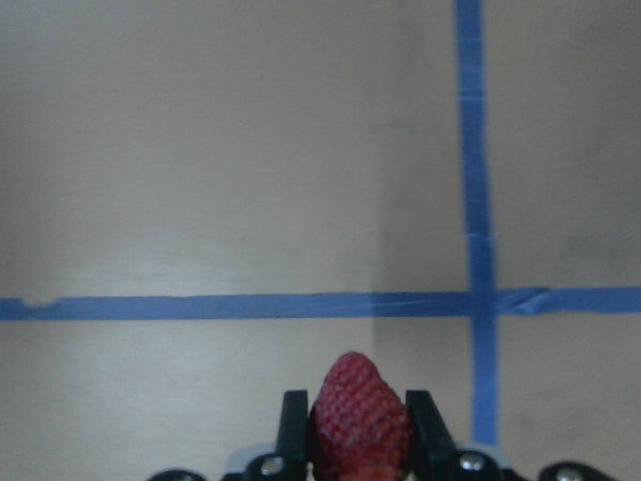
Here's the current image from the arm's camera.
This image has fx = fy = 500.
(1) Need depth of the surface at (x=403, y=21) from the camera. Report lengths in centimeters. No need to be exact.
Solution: Approx. 18 centimeters
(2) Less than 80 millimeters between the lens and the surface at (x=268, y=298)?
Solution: No
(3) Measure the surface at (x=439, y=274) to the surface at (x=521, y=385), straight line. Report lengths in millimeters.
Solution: Approx. 54 millimeters
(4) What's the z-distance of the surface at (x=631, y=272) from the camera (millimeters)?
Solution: Approx. 184 millimeters
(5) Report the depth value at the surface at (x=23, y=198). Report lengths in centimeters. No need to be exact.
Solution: Approx. 21 centimeters
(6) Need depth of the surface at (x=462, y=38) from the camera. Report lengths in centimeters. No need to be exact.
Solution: Approx. 18 centimeters
